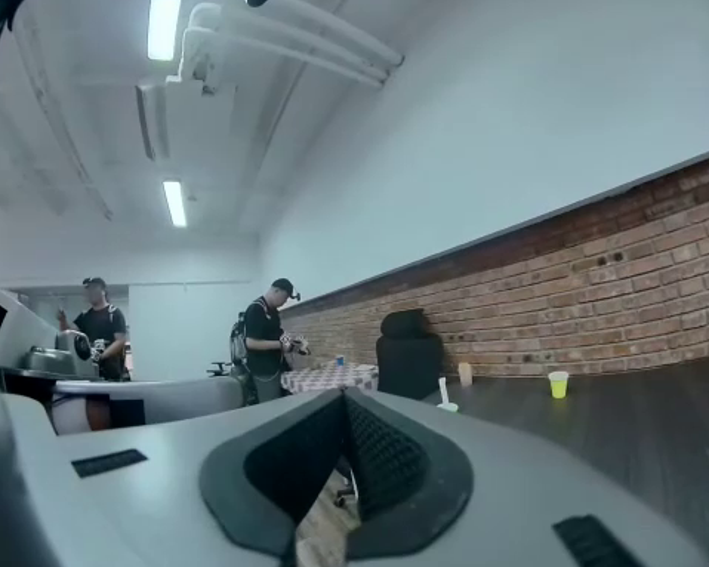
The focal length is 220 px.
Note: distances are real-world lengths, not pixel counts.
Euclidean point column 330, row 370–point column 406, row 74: 2.14 m.
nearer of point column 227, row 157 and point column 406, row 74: Point column 406, row 74.
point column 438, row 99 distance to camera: 0.93 m.
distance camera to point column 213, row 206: 2.91 m.
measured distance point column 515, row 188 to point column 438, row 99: 0.65 m.
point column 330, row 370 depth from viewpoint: 1.68 m.
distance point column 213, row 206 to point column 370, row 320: 2.94 m.
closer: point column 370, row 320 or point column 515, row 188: Point column 515, row 188.
